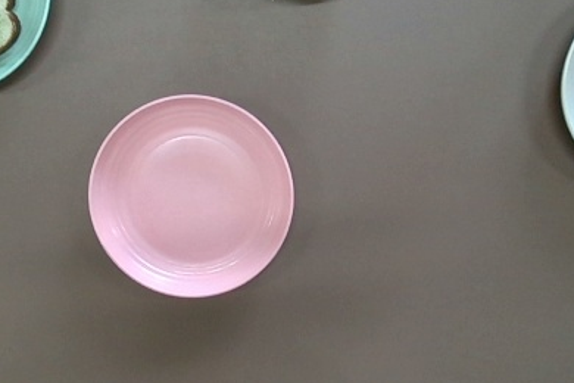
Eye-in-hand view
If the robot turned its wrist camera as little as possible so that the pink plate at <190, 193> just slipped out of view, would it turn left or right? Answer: Right.
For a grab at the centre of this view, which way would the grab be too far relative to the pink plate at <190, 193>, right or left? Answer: Right.
